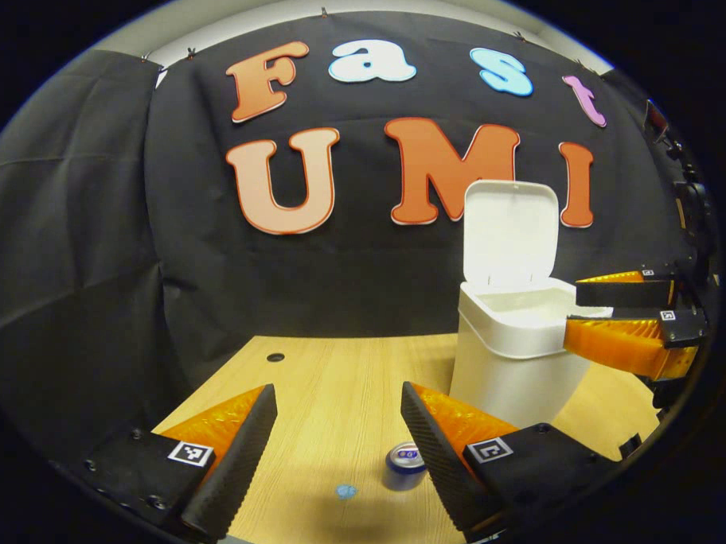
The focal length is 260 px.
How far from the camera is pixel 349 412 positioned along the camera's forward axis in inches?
16.01

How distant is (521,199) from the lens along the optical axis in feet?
1.190

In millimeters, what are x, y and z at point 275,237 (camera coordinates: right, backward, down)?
(-231, -641, -106)

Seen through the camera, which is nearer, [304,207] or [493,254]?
[493,254]

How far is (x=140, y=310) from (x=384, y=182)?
30.75 inches

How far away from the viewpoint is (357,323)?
69.9cm

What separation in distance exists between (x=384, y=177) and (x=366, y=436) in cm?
60.5

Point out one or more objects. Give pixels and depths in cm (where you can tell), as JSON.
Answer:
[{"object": "table", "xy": [318, 383], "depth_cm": 49.9}, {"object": "small pop can", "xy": [405, 462]}, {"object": "white desktop bin", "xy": [510, 360], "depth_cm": 27.1}]

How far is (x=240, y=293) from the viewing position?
700 mm

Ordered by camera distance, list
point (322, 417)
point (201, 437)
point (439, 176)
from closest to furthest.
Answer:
point (201, 437), point (322, 417), point (439, 176)

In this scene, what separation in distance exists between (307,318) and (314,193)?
0.392 metres

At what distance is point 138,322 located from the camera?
50.2 centimetres

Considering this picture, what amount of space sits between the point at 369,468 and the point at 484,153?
0.751m

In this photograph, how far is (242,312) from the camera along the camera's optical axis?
2.358 feet

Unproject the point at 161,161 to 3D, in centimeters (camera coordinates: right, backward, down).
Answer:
(-58.4, -51.6, -38.8)

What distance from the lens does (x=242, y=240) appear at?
653 mm

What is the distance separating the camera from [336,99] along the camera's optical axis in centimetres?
50.2
